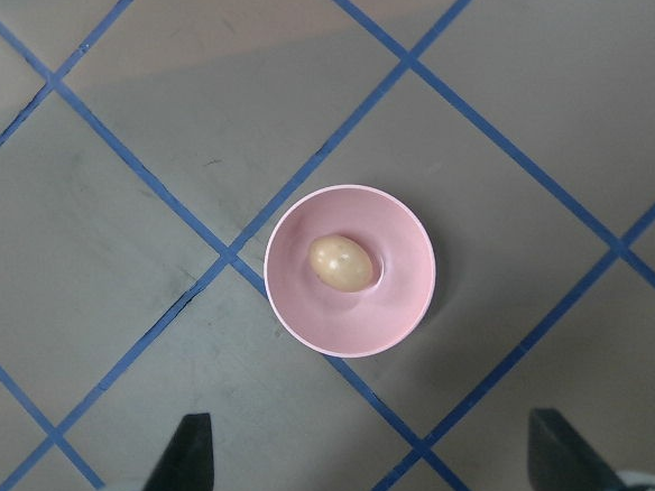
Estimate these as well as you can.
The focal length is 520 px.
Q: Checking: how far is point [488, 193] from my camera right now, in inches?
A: 17.1
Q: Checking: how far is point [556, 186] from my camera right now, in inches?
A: 16.9
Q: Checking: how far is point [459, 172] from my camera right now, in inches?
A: 17.2
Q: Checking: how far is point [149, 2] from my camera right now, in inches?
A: 18.4
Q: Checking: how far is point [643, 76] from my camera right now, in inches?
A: 16.7
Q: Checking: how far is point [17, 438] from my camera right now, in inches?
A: 18.6
